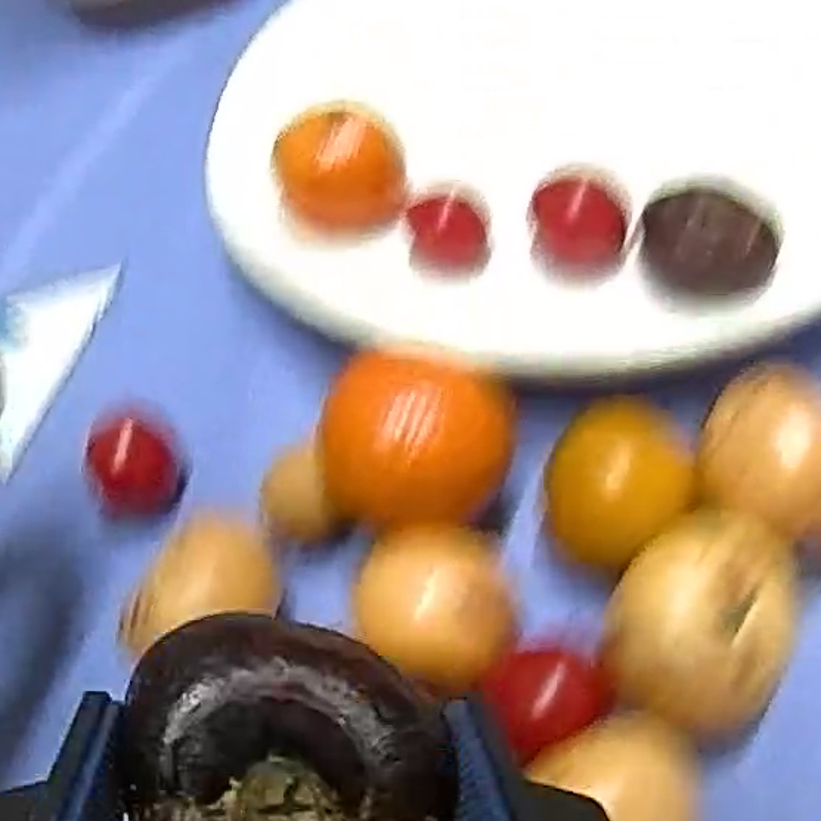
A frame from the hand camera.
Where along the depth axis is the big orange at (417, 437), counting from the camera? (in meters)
I'd say 0.199 meters.
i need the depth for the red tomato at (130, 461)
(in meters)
0.259 meters.
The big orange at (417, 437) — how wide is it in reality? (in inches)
Best guess: 1.8 inches.
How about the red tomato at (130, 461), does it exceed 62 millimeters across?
nope
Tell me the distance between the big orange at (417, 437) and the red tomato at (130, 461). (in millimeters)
Looks like 95 millimeters.
